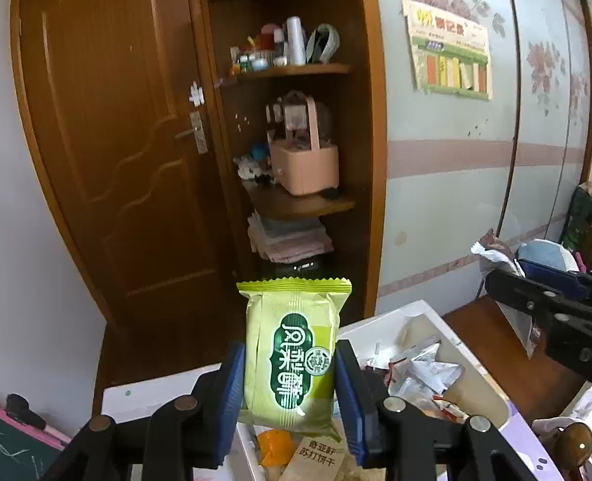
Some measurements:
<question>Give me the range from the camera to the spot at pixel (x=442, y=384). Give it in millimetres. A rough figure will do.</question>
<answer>339</answer>
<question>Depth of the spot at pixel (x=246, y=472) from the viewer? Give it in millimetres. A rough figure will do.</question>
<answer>296</answer>
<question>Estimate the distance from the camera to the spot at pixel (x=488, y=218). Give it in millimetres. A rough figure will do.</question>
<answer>1108</answer>
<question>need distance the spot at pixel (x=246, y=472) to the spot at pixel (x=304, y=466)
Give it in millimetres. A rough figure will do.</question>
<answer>95</answer>
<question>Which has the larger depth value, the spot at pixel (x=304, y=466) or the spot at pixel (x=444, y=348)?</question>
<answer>spot at pixel (x=444, y=348)</answer>
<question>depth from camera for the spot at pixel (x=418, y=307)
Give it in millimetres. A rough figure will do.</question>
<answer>547</answer>
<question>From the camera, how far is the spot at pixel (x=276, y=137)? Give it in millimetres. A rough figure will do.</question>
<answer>1223</answer>
